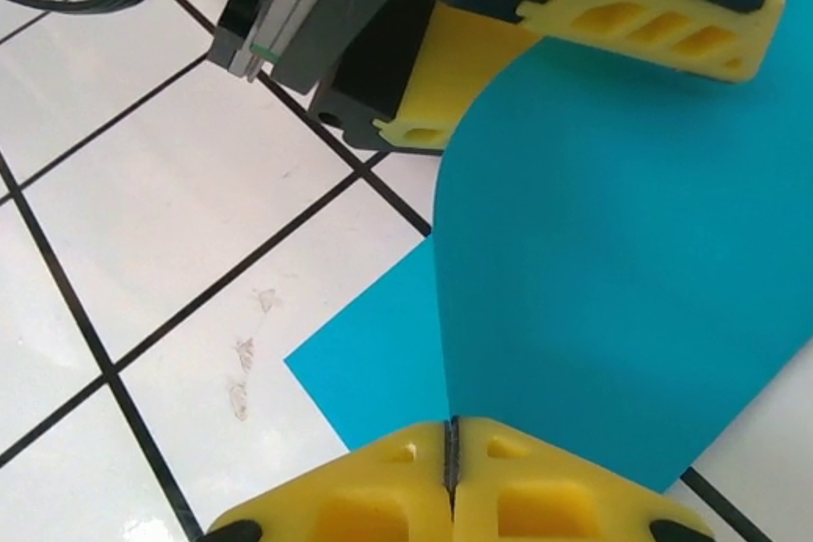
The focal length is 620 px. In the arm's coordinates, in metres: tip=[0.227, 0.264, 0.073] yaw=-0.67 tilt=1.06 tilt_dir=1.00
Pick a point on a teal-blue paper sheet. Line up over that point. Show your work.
Teal-blue paper sheet: at (654, 229)
Going straight down, the gripper lands at: (503, 523)
Offset right in the image ≈ 0.043 m
Offset up in the image ≈ 0.057 m
Image right, in the arm's axes = (cos(yaw), sin(yaw)) = (cos(-0.67), sin(-0.67)) = (0.784, -0.621)
Image up, in the arm's axes = (-sin(yaw), cos(yaw)) = (0.621, 0.784)
Move = offset right × image right + offset up × image up = 0.043 × (0.784, -0.621) + 0.057 × (0.621, 0.784) = (0.069, 0.018) m
New position = tip + move = (0.227, 0.264) + (0.069, 0.018) = (0.296, 0.282) m
Distance to move = √(0.069² + 0.018²) = 0.071 m
Already lined up (within 0.02 m)? 0.071 ≥ 0.02, so no
